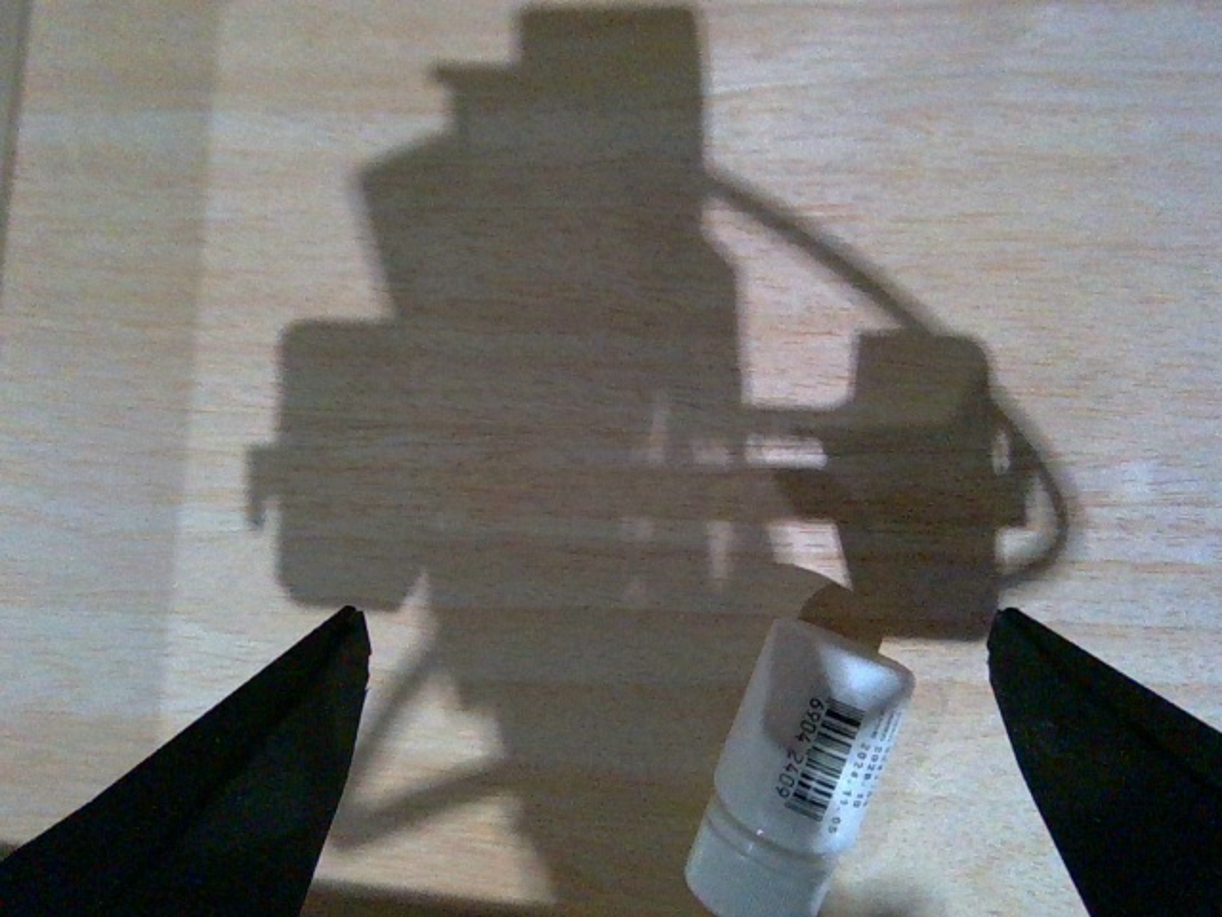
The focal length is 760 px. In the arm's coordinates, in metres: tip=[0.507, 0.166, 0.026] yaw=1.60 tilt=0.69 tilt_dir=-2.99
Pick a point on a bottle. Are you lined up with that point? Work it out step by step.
Bottle: pixel (802, 767)
Spot straight below the gripper: (675, 620)
Offset right in the picture ≈ 0.019 m
Offset up in the picture ≈ -0.021 m
Picture right, in the arm's axes = (cos(yaw), sin(yaw)) = (cos(1.60), sin(1.60)) = (-0.029, 1.000)
Picture up, in the arm's axes = (-sin(yaw), cos(yaw)) = (-1.000, -0.029)
Move = offset right * picture right + offset up * picture up = 0.019 * (-0.029, 1.000) + (-0.021) * (-1.000, -0.029) = (0.020, 0.020) m
New position = tip + move = (0.507, 0.166) + (0.020, 0.020) = (0.527, 0.186) m
Length of the move = sqrt(0.020^2 + 0.020^2) = 0.028 m
Lined up (within 0.02 m)? 0.028 >= 0.02, so no
